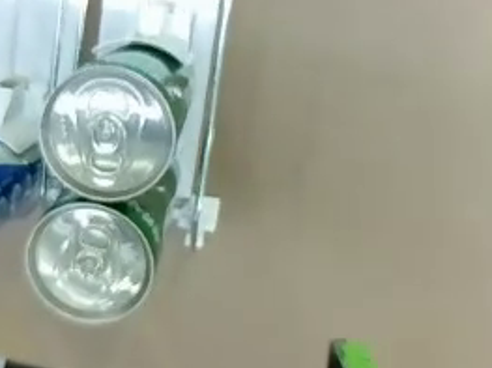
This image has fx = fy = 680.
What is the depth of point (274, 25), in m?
0.372
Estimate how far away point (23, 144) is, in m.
0.343
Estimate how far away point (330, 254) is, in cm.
39.9
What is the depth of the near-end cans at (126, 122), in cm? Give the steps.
Actual size ≈ 4.9 cm
Opposite edges: (50, 99), (177, 138)
Size in pixels = √((177 - 50)² + (138 - 99)²) = 133 px
Depth = focal length × actual size / size in pixels = 680 × 4.9 / 133 = 25.1 cm
